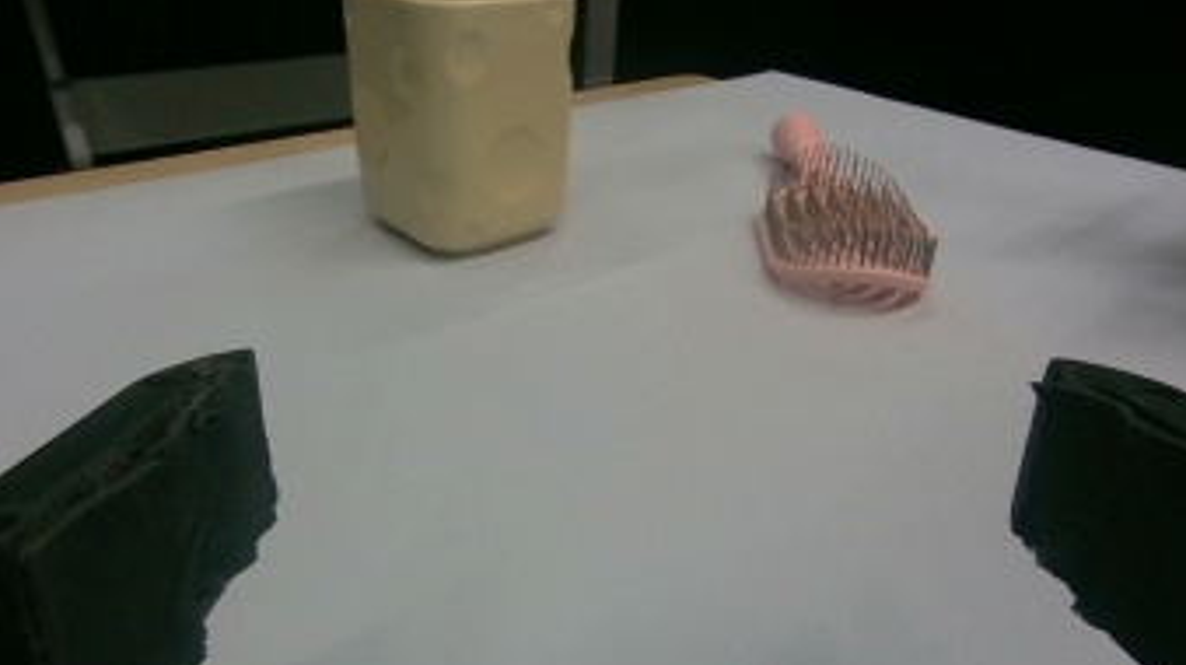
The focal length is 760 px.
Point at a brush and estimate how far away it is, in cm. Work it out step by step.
Pixel: (844, 225)
Edges: (768, 200), (930, 230)
Span in pixels = sqrt((930 - 768)^2 + (230 - 200)^2) = 165 px
Real span ≈ 7.8 cm
Depth = focal length * real span / span in pixels = 760 * 7.8 / 165 = 35.9 cm
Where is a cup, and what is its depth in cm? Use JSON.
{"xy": [460, 103], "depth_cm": 31.0}
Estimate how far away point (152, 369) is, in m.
0.26
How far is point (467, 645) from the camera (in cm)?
17.7
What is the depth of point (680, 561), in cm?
20.2
